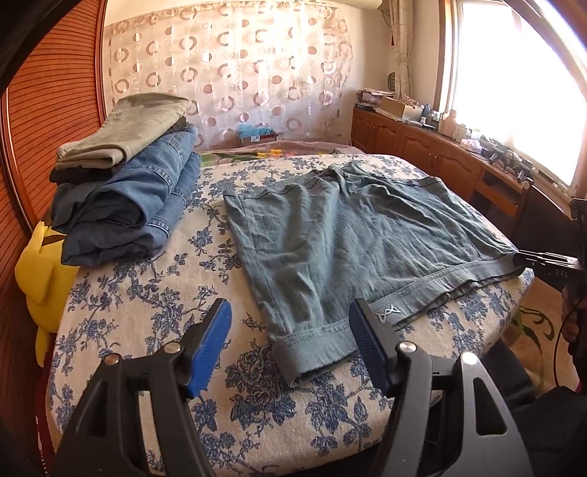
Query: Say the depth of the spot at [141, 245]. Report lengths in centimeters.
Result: 21.1 centimeters
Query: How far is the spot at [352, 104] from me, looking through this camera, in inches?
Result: 76.7 inches
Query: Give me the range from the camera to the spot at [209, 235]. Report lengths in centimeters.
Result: 25.8 centimeters
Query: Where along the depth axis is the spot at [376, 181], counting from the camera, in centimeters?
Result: 35.9 centimeters
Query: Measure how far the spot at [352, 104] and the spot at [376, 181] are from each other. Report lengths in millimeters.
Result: 2128 millimeters
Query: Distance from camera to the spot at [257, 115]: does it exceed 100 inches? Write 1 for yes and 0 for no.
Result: 0
